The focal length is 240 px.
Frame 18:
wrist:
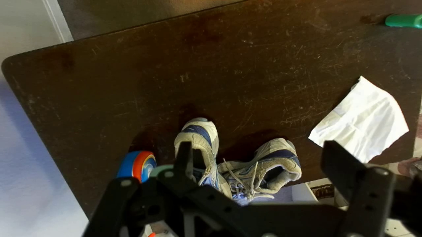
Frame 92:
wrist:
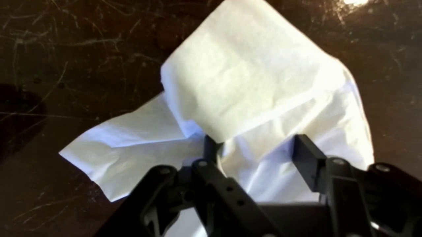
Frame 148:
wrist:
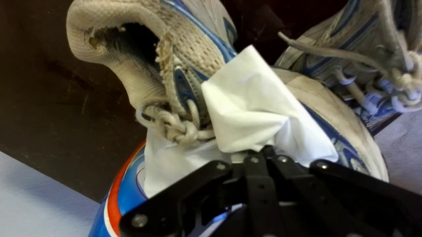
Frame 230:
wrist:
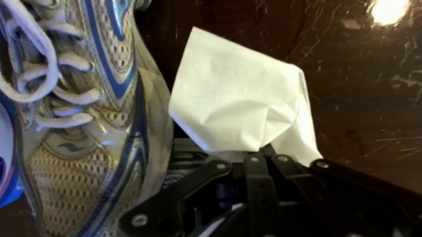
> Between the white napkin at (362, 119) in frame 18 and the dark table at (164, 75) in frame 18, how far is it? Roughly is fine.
20 in
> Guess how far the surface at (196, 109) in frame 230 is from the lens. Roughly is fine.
6 in
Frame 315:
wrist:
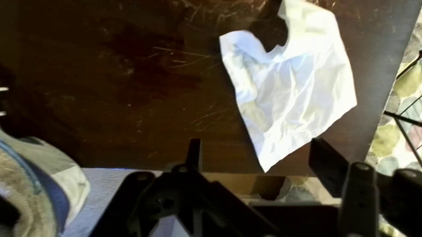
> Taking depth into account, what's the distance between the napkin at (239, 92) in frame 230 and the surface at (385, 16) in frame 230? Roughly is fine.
7 in
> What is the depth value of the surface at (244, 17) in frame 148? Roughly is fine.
9 in
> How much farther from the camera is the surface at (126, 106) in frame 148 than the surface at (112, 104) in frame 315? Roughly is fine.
2 in
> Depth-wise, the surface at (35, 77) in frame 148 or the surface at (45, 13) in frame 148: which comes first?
the surface at (45, 13) in frame 148
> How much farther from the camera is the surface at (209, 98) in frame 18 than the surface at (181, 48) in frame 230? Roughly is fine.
13 in
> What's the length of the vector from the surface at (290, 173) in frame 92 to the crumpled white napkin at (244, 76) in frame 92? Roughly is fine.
3 in
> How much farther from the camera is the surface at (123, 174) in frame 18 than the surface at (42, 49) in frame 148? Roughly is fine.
8 in
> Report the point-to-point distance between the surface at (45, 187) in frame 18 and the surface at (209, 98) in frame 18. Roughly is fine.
26 in
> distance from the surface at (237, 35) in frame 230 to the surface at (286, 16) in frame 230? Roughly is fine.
2 in
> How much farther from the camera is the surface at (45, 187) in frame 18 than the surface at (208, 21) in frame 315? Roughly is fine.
21 in
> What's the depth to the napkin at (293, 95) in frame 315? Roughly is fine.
13 in
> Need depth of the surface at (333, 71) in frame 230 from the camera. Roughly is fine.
9 in
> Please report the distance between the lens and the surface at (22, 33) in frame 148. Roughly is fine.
12 in
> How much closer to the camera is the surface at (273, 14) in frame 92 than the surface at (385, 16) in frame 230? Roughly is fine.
3 in
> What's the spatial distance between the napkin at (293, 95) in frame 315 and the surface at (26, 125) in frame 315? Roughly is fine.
12 in
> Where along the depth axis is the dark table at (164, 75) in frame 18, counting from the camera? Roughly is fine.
21 in
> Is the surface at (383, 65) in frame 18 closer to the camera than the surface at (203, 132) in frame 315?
no
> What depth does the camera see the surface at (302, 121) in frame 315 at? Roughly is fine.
13 in
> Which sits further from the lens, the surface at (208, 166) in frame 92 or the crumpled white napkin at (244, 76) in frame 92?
the crumpled white napkin at (244, 76) in frame 92
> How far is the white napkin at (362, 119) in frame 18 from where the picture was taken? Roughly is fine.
24 in
